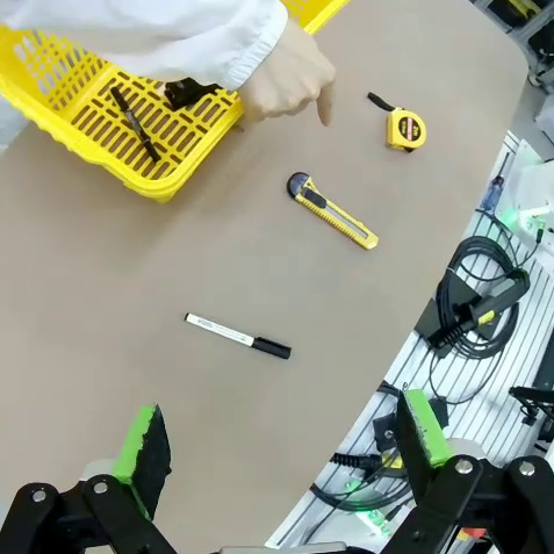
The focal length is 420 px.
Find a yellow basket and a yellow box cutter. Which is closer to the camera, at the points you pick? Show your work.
Yellow basket: pixel (54, 80), depth: about 42.9 cm
Yellow box cutter: pixel (301, 187), depth: about 53.4 cm
Compare the depths: 42.9 < 53.4
Answer: yellow basket
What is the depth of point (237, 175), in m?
0.53
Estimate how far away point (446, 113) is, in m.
0.60
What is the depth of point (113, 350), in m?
0.49
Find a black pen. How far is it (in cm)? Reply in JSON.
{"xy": [117, 95], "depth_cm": 50.1}
